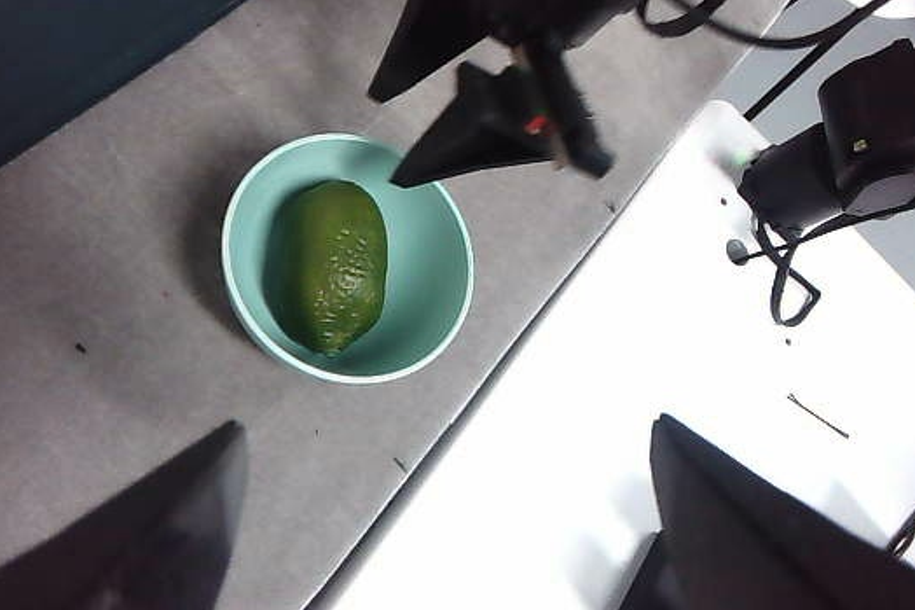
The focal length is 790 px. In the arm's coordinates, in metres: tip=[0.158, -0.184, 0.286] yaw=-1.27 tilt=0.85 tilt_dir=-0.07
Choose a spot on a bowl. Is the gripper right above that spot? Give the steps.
Bowl: pixel (430, 238)
Spot straight below the gripper: (222, 547)
Gap right in the image ≈ 0.083 m
Gap up in the image ≈ 0.148 m
Image right, in the arm's axes = (cos(yaw), sin(yaw)) = (cos(-1.27), sin(-1.27)) = (0.296, -0.955)
Image up, in the arm's axes = (-sin(yaw), cos(yaw)) = (0.955, 0.296)
Move = gap right × image right + gap up × image up = 0.083 × (0.296, -0.955) + 0.148 × (0.955, 0.296) = (0.166, -0.035) m
Target = tip + move = (0.158, -0.184) + (0.166, -0.035) = (0.324, -0.219) m
Distance to move = √(0.166² + (-0.035)²) = 0.170 m
Lined up (within 0.02 m)? 0.170 ≥ 0.02, so no
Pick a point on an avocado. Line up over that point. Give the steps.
Avocado: pixel (336, 264)
Spot straight below the gripper: (222, 547)
Gap right in the image ≈ 0.031 m
Gap up in the image ≈ 0.119 m
Image right, in the arm's axes = (cos(yaw), sin(yaw)) = (cos(-1.27), sin(-1.27)) = (0.296, -0.955)
Image up, in the arm's axes = (-sin(yaw), cos(yaw)) = (0.955, 0.296)
Move = gap right × image right + gap up × image up = 0.031 × (0.296, -0.955) + 0.119 × (0.955, 0.296) = (0.123, 0.006) m
Target = tip + move = (0.158, -0.184) + (0.123, 0.006) = (0.281, -0.178) m
Distance to move = √(0.123² + 0.006²) = 0.123 m
Lined up before the move (within 0.02 m)? 0.123 ≥ 0.02, so no
